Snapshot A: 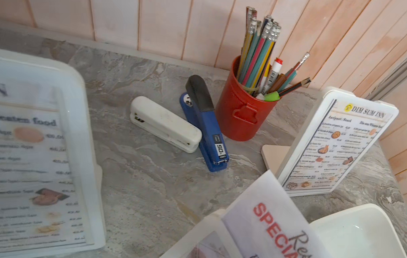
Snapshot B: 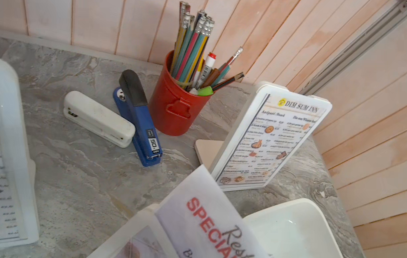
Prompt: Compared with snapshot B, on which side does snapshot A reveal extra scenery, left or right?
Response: Left.

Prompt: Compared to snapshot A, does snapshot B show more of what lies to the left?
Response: No.

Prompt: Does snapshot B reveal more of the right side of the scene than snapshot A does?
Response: Yes.

